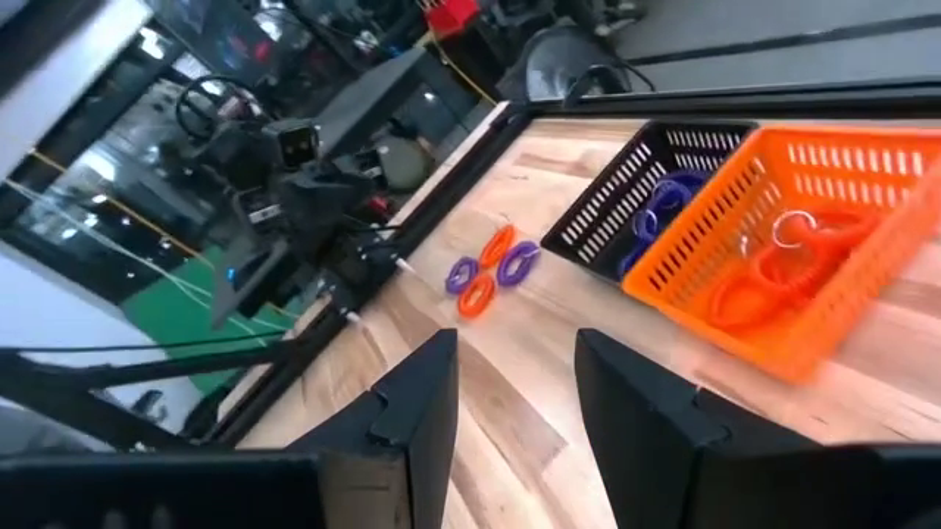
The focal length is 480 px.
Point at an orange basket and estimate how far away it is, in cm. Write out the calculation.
Location: (860, 169)
Edges: (708, 338), (885, 128)
Span in the image = √((885 − 708)² + (338 − 128)²) = 275 px
Actual span ≈ 15.5 cm
Depth = focal length × actual span ÷ span in the image = 480 × 15.5 ÷ 275 = 27.1 cm
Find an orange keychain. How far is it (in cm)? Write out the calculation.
Location: (475, 299)
Edges: (459, 314), (493, 280)
Span in the image = √((493 − 459)² + (314 − 280)²) = 48 px
Actual span ≈ 5.1 cm
Depth = focal length × actual span ÷ span in the image = 480 × 5.1 ÷ 48 = 51.0 cm
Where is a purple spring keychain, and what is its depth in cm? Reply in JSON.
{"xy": [524, 252], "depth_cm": 52.0}
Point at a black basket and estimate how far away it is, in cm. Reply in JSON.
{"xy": [590, 237], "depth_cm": 42.8}
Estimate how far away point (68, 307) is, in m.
2.955
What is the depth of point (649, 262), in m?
0.317
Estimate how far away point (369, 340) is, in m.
0.633
